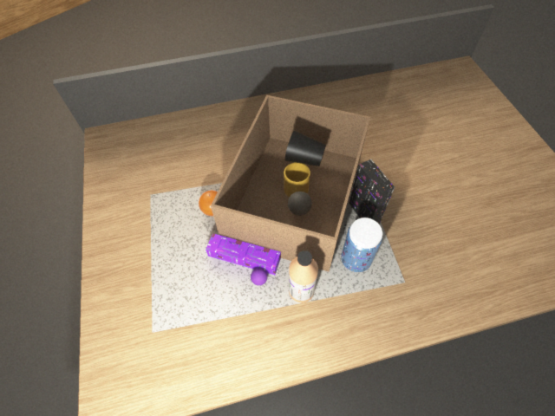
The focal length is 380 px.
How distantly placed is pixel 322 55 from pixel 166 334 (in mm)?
984

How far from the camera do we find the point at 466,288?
3.086 ft

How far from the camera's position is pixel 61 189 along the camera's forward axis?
2204 millimetres

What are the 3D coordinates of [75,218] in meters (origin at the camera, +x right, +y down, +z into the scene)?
(-1.120, 0.060, 2.092)

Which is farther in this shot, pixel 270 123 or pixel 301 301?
pixel 270 123

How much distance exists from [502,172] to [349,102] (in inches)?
20.72

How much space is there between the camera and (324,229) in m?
1.033

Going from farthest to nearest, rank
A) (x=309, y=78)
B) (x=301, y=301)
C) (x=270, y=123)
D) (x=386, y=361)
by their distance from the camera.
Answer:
1. (x=386, y=361)
2. (x=309, y=78)
3. (x=270, y=123)
4. (x=301, y=301)

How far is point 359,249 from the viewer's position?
2.825ft

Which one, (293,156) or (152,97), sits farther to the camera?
(152,97)

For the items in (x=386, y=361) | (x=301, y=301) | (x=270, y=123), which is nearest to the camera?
(x=301, y=301)

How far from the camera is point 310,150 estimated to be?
3.308 ft

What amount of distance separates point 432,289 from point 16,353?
5.894 feet

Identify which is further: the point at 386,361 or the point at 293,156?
the point at 386,361

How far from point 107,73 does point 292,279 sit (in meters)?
0.835

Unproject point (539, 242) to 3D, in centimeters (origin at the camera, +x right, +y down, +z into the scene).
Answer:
(69.8, 9.1, 100.6)

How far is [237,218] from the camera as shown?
89.0cm

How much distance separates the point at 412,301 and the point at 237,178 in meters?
0.537

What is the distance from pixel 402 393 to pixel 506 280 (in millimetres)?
879

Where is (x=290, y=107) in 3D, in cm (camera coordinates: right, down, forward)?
(3.6, -28.8, 108.9)

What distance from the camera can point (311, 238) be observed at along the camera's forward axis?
0.854m

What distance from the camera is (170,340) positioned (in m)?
0.884

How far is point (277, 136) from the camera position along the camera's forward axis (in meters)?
1.204
